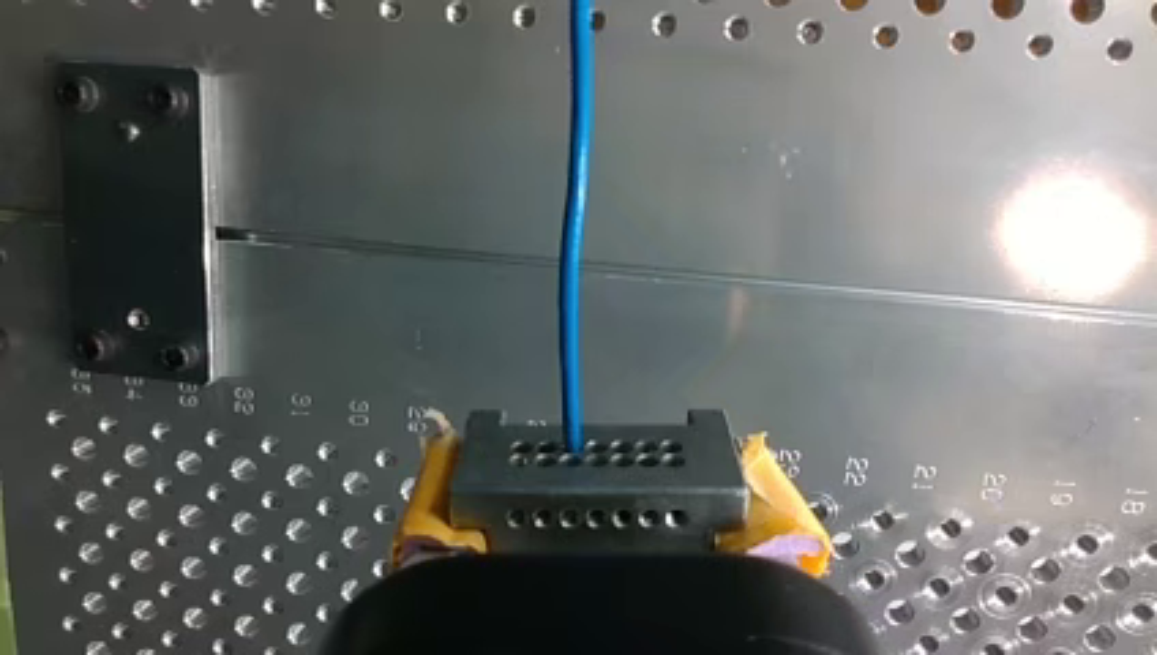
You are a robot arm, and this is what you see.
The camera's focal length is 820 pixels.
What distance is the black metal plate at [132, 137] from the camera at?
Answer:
10.1 inches
